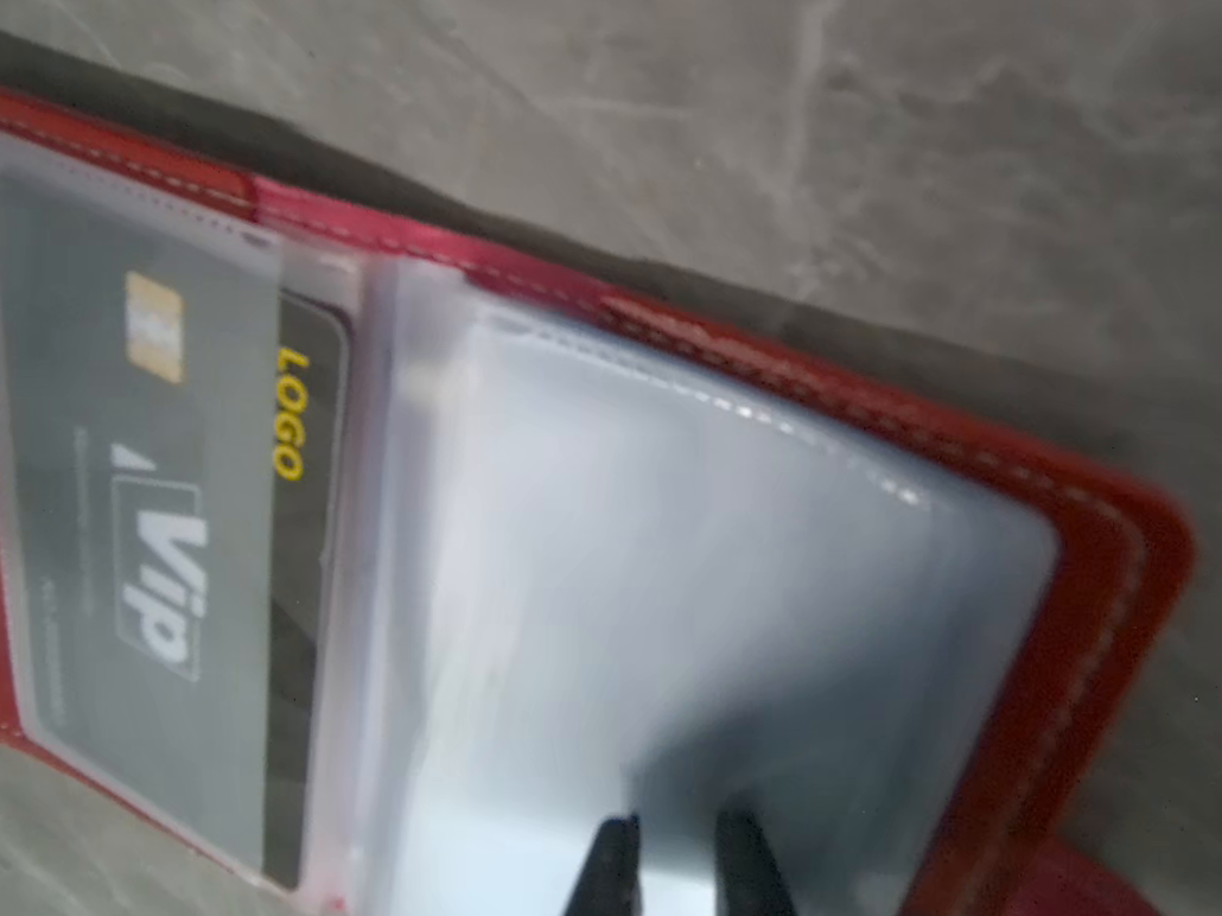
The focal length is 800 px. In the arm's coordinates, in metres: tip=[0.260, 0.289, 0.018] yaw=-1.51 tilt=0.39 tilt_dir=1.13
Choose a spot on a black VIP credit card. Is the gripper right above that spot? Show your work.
Black VIP credit card: pixel (172, 369)
Where the gripper would land: (662, 855)
Gap right in the image ≈ -0.061 m
Gap up in the image ≈ 0.051 m
Image right, in the arm's axes = (cos(yaw), sin(yaw)) = (cos(-1.51), sin(-1.51)) = (0.061, -0.998)
Image up, in the arm's axes = (-sin(yaw), cos(yaw)) = (0.998, 0.061)
Move = gap right * image right + gap up * image up = -0.061 * (0.061, -0.998) + 0.051 * (0.998, 0.061) = (0.047, 0.064) m
New position = tip + move = (0.260, 0.289) + (0.047, 0.064) = (0.307, 0.353) m
Length of the move = sqrt(0.047^2 + 0.064^2) = 0.079 m
Lined up (within 0.02 m)? 0.079 >= 0.02, so no
